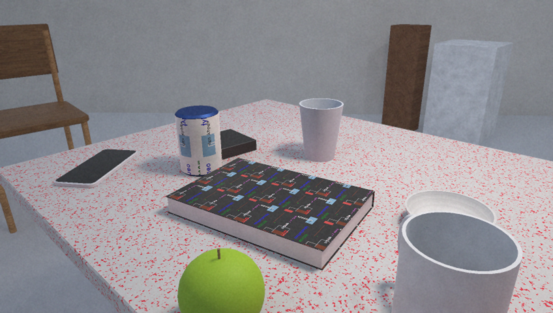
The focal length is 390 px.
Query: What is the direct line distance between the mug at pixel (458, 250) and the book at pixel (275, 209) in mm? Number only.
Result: 228
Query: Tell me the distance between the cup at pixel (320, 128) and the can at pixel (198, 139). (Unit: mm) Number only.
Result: 216
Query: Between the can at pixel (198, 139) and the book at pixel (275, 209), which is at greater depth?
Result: can
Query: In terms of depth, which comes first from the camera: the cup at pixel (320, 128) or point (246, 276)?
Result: point (246, 276)
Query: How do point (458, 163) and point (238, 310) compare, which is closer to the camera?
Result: point (238, 310)
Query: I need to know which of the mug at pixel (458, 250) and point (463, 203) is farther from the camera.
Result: point (463, 203)
